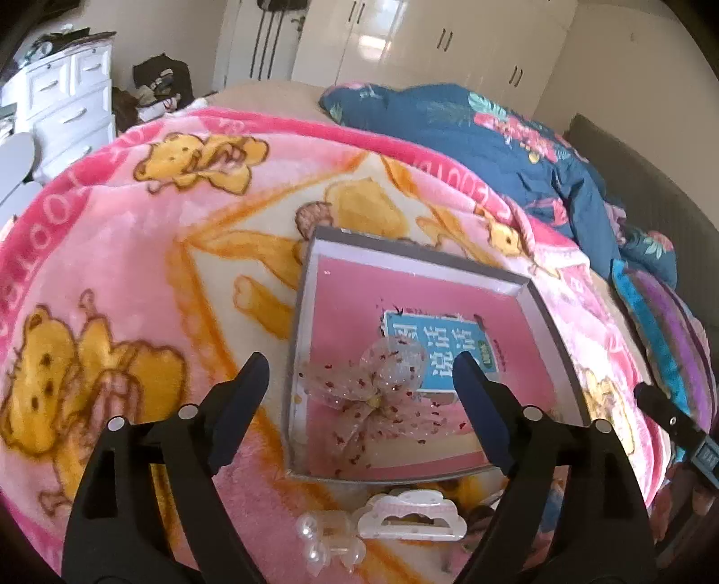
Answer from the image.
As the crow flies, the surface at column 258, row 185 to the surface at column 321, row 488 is 14 inches.
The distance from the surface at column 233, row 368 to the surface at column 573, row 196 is 30 inches.
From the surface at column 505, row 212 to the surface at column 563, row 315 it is 9 inches.
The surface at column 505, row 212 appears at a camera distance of 19 inches.
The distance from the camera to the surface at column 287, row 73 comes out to 89 inches.
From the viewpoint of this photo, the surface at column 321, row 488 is 6 inches away.
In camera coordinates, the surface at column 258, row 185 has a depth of 14 inches.
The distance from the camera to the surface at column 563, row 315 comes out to 14 inches.
